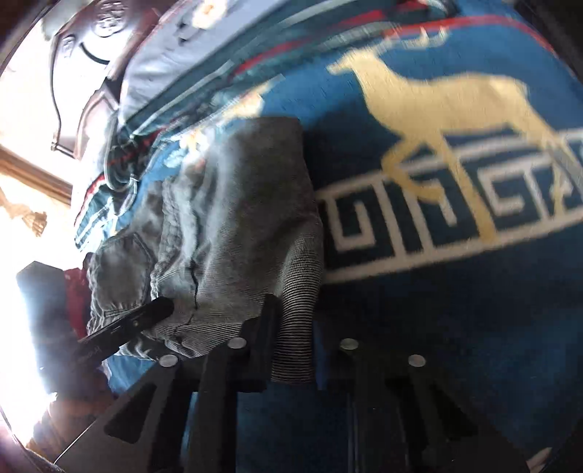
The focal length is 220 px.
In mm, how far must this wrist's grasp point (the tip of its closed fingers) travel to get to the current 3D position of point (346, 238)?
52

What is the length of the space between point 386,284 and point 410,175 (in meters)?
0.068

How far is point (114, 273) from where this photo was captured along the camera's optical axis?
0.245 m

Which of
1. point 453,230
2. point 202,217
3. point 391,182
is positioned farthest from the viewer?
point 202,217

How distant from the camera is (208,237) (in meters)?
0.163

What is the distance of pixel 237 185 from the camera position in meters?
0.141

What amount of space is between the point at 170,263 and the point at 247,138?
0.135 meters

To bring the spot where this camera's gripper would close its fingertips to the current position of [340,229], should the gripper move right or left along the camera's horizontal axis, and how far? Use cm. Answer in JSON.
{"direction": "right", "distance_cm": 3.1}

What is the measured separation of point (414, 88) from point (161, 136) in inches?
16.41

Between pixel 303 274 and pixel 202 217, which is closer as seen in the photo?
pixel 303 274

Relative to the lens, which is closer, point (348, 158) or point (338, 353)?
point (338, 353)

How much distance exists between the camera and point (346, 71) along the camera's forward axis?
0.164 m

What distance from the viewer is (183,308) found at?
16.8cm

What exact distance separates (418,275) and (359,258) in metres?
0.037

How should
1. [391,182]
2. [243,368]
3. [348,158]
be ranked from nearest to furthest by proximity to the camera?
[243,368] → [391,182] → [348,158]

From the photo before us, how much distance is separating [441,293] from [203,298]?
0.153 meters

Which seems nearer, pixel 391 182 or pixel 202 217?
pixel 391 182

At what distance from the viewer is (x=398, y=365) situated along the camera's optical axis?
6.2 cm

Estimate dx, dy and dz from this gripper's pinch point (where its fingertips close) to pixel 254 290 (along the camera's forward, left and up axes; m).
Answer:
(0.005, 0.022, 0.007)

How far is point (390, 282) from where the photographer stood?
0.113 meters

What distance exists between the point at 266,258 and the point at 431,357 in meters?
0.111

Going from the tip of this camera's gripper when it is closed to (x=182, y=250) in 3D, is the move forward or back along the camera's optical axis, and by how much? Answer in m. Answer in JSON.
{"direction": "forward", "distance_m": 0.060}

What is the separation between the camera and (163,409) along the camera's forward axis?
0.145ft

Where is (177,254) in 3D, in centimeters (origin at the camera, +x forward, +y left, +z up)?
(19.5, 10.7, -1.1)

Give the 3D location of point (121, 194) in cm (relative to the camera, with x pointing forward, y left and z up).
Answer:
(41.1, 39.4, 11.2)

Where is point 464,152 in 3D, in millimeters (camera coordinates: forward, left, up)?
(99, -109, 56)

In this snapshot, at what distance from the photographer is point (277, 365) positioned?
0.093 metres
